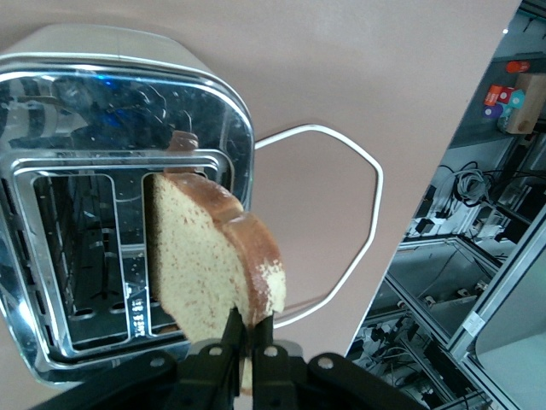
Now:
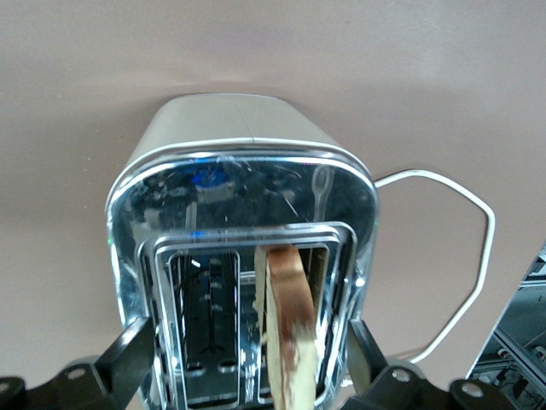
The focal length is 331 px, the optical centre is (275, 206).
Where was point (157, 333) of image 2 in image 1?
[29, 269]
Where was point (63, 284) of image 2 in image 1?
out of view
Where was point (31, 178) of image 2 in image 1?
out of view
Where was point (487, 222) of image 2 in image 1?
[377, 177]
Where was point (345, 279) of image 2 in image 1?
hidden
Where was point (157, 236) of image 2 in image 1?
[14, 156]
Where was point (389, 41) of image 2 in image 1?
out of view
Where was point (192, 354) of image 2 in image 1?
[81, 299]
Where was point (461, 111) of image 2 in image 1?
[352, 70]
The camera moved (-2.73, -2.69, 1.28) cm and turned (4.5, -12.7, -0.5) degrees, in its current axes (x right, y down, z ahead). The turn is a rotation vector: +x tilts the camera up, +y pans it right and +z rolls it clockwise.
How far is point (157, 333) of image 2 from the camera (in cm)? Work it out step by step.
Same point in image 1: (29, 269)
Lens distortion: small
Corrected for the turn = (29, 269) rotated by (-4.5, 12.7, 0.5) degrees = (125, 285)
Disparity in y = 285 - 333 = -48 px
Pixels from centre = 285 - 206 = 79 px
Depth = (focal length · move down - pixels from centre · move ahead) / disparity = (331 · (-2.69) - 79 · 1.28) / (-48) = (-890.39 - 101.12) / (-48) = -991.51 / (-48) = 20.7 cm
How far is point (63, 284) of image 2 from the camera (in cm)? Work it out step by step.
Same point in image 1: out of view, so can't triangulate
Estimated depth ≈ 37.1 cm
